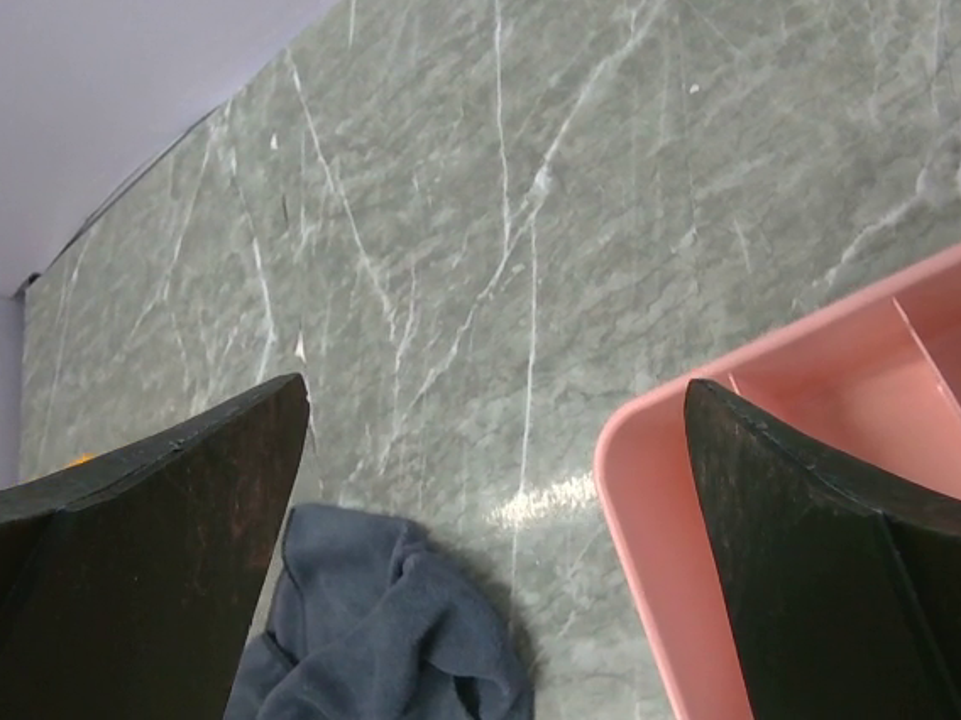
How far forward, along the gripper's axis, is the pink plastic compartment tray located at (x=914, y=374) from the tips of the jaws? (Unit: millimetres) Number only.
Answer:
75
How far left or right of the fingertips is the dark cloth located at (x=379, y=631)? (Unit: millimetres) Number only. Use signs: + is right.
Answer:
-69
How far does the camera sit from the dark cloth? (Unit: millimetres) Number only.
Answer:
365
Where's the pink plastic compartment tray relative to the claw, left or right?
Answer:
right
